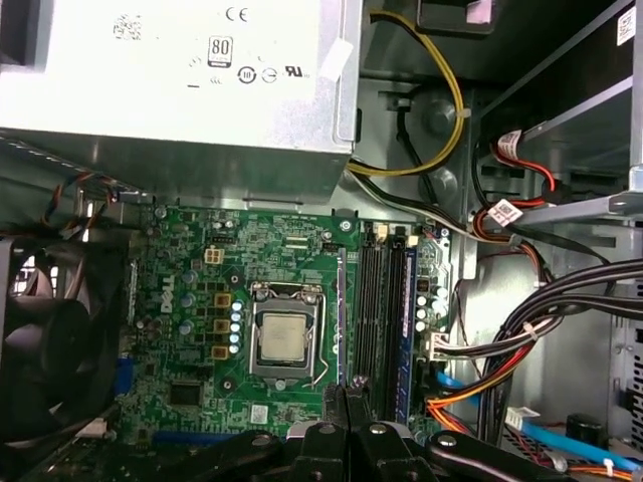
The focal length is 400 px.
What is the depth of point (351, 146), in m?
0.15
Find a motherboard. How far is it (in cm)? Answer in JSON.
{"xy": [259, 308], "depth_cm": 28.0}
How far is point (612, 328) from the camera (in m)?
0.32
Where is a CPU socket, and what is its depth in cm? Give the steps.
Pixel: (288, 311)
Edge pixels: (286, 383), (288, 285)
Apparent size = √((288 − 286)² + (383 − 285)²) = 98 px
Physical size ≈ 6.9 cm
Distance = focal length × physical size ÷ apparent size = 400 × 6.9 ÷ 98 = 28.2 cm
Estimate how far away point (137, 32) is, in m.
0.14
